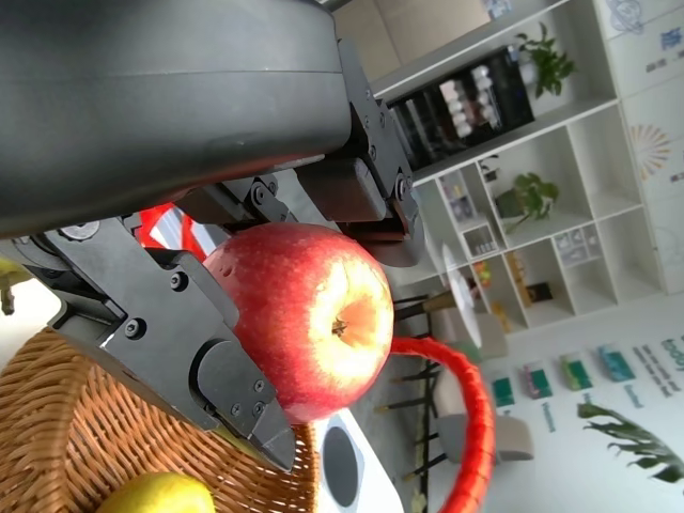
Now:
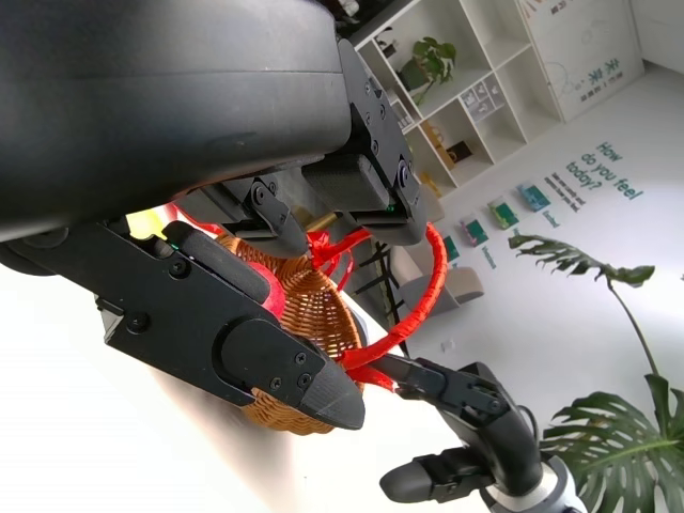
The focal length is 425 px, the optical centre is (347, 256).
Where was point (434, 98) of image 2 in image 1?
[525, 232]
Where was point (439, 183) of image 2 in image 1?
[510, 318]
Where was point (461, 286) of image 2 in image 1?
[508, 440]
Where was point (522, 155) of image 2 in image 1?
[610, 315]
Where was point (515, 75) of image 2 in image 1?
[618, 231]
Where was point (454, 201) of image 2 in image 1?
[522, 342]
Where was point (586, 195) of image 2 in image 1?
[681, 381]
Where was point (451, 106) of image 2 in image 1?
[542, 244]
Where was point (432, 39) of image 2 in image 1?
[536, 175]
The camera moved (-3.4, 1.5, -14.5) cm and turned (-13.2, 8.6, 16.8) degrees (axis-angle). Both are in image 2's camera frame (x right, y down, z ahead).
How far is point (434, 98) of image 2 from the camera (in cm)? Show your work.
Same point in image 1: (525, 232)
Lens distortion: small
Without the rotation = (525, 232) rotated by (13.2, -8.6, -16.8) degrees = (433, 93)
Disparity in y = 93 − 98 = -5 px, too small to triangulate
Depth by eye ≈ 369.9 cm
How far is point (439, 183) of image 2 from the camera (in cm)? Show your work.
Same point in image 1: (510, 318)
Lens distortion: small
Without the rotation = (510, 318) rotated by (13.2, -8.6, -16.8) degrees = (438, 181)
Disparity in y = 181 − 183 = -2 px, too small to triangulate
Depth by eye ≈ 423.7 cm
